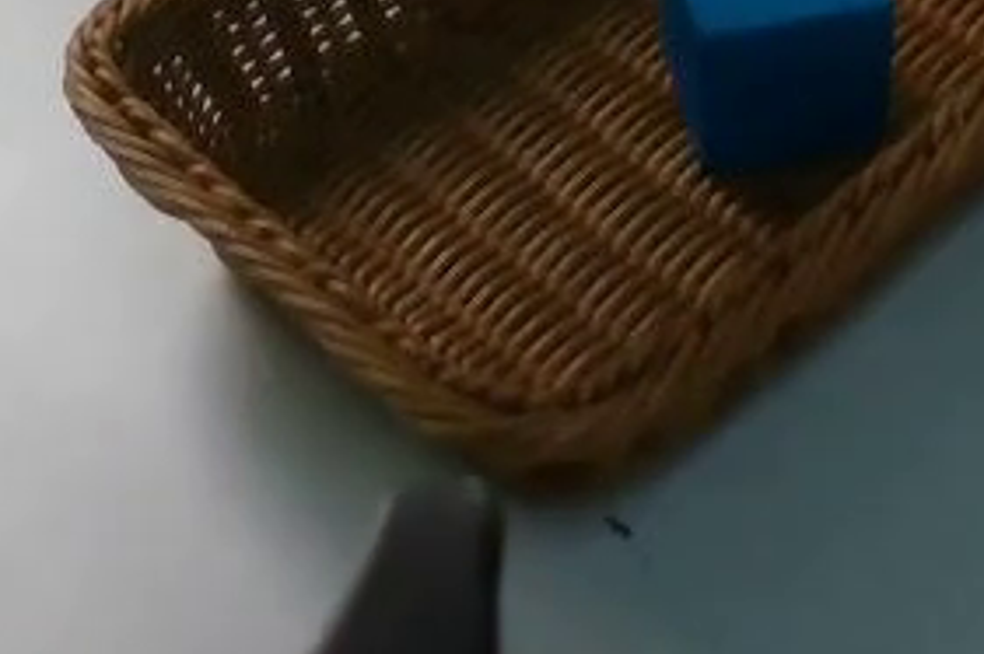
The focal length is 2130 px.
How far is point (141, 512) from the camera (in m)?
0.513
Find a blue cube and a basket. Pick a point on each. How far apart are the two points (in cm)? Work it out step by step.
Blue cube: pixel (775, 26), depth ~ 52.8 cm
Basket: pixel (362, 368), depth ~ 45.8 cm
Difference across the image ~ 12.4 cm
Depth difference = 52.8 - 45.8 = 7.0 cm
Straight-line distance = sqrt(difference across the image**2 + depth difference**2) = sqrt(12.4**2 + 7.0**2) = 14.2 cm
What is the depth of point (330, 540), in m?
0.504
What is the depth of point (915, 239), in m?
0.549
